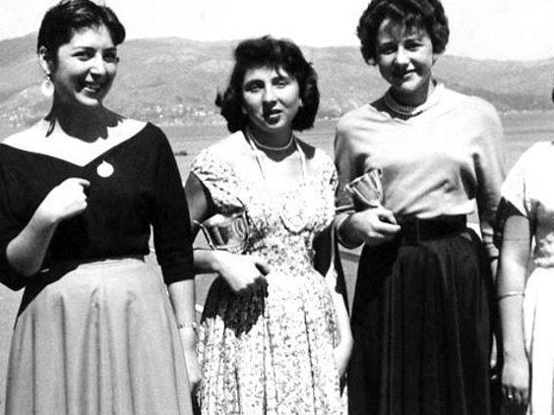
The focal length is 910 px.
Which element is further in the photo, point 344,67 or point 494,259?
point 344,67

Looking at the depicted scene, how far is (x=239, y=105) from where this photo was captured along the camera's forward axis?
274cm

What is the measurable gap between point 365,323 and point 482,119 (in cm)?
73

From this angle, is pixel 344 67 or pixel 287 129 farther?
pixel 344 67

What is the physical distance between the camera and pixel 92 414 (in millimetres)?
2483

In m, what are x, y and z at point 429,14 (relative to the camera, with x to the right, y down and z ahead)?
(0.46, -0.58, 2.72)

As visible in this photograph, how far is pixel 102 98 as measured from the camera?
2.51 metres

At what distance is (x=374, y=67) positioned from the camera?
2876mm

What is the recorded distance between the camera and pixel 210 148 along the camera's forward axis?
8.98ft

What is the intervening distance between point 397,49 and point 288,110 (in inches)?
15.1

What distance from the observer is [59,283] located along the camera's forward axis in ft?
8.07

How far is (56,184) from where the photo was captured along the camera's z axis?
2403 mm

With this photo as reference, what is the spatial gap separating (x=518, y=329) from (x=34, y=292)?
54.2 inches

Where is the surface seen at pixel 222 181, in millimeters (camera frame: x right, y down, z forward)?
(-158, -76, 2670)

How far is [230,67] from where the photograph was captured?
8.97ft

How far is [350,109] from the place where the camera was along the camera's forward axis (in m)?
2.92

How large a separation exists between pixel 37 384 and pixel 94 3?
1.03 meters

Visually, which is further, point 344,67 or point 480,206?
point 344,67

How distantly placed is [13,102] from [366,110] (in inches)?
329

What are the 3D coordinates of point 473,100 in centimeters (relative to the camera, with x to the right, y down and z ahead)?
(61, -33, 280)

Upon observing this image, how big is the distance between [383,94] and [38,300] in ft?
4.02
